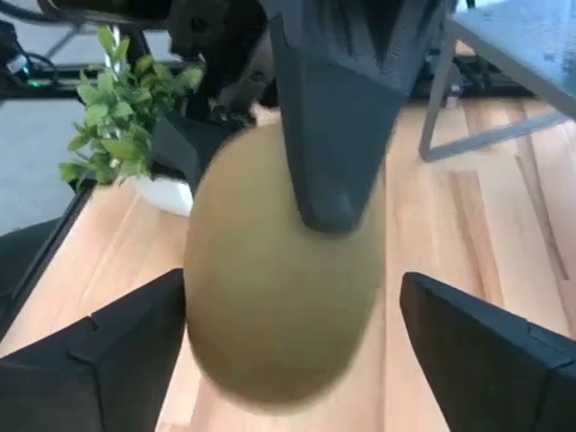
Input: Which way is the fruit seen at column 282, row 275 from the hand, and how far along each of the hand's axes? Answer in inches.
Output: 0.3 left, 0.6 up, 0.9 back
